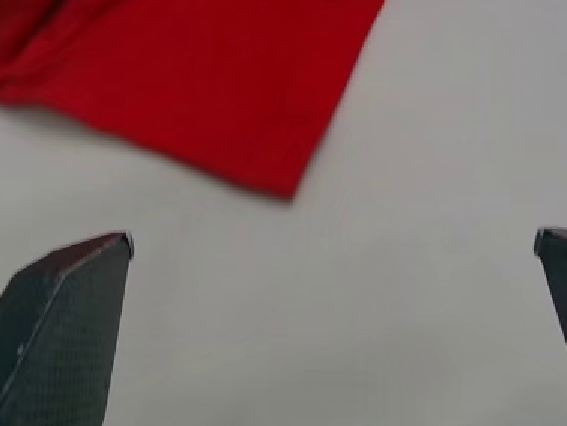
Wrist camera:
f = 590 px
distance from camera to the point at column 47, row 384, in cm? Maybe 6.5 centimetres.
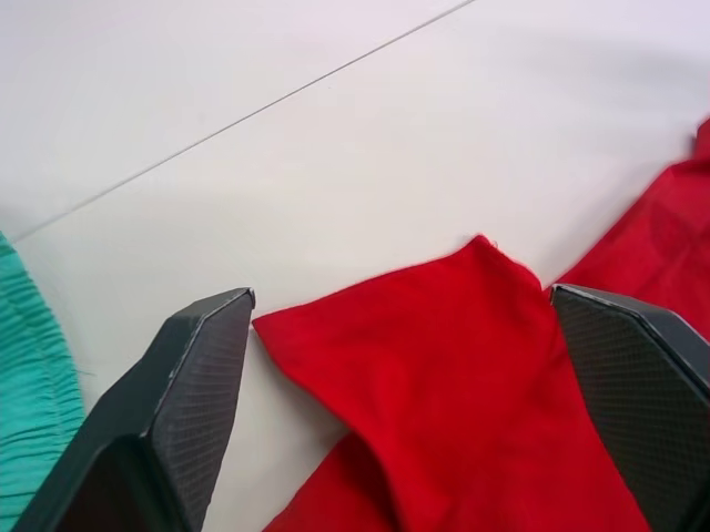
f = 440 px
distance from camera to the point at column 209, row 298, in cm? Maybe 9.0 centimetres.
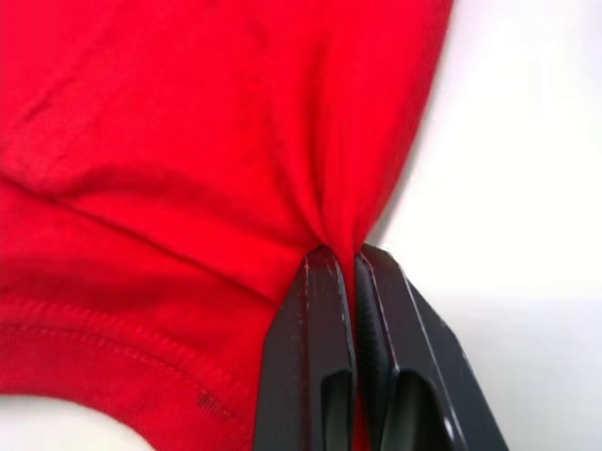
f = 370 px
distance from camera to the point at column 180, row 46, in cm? Maybe 11.0 centimetres.
